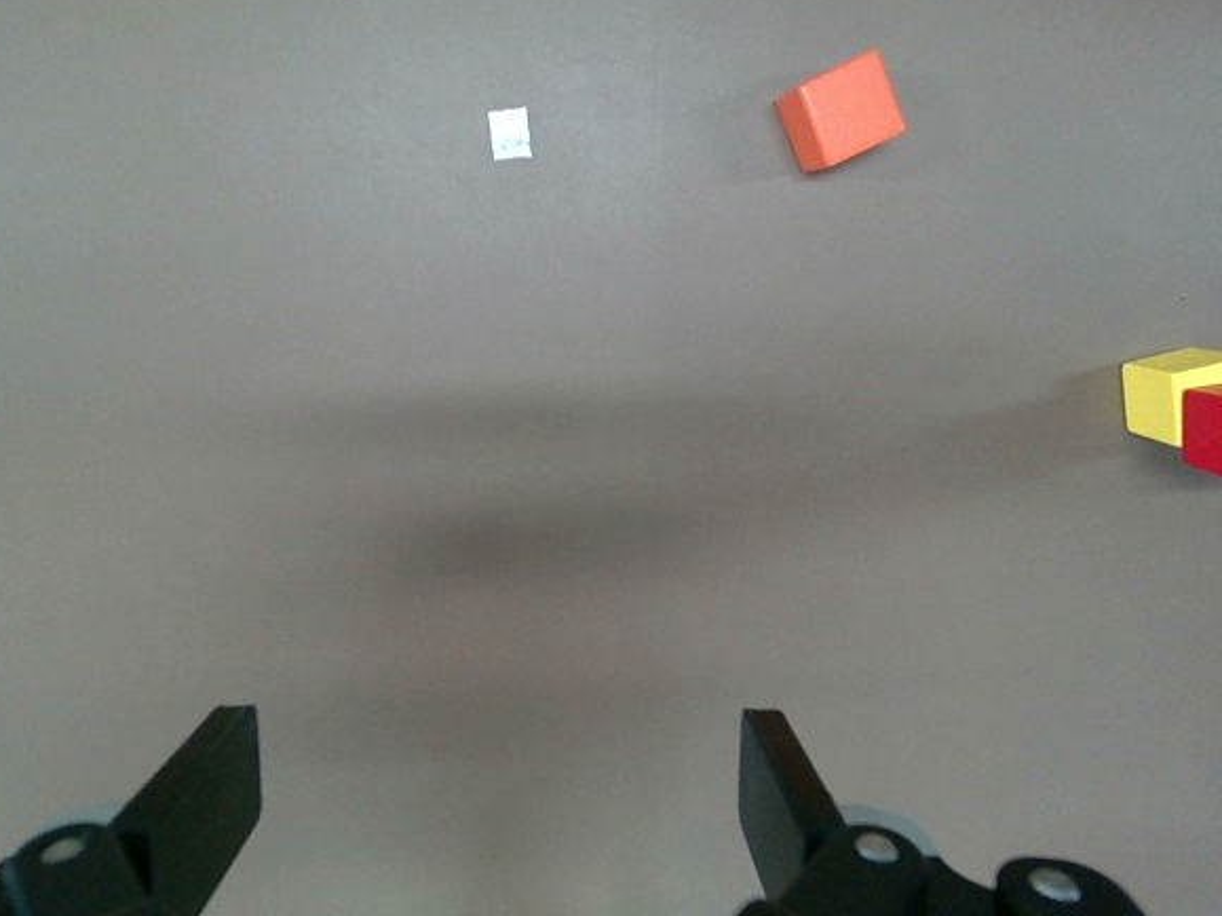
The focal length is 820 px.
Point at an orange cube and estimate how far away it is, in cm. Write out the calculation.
Pixel: (843, 108)
Endpoints: (821, 72), (860, 154)
Size in the image = sqrt((860 - 821)^2 + (154 - 72)^2) = 91 px
Actual size: about 5.3 cm
Depth = focal length * actual size / size in the image = 820 * 5.3 / 91 = 47.8 cm
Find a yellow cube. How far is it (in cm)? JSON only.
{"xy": [1168, 395], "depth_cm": 52.0}
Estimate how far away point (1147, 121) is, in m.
0.522
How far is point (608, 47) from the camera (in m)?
0.509
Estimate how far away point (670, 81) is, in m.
0.513
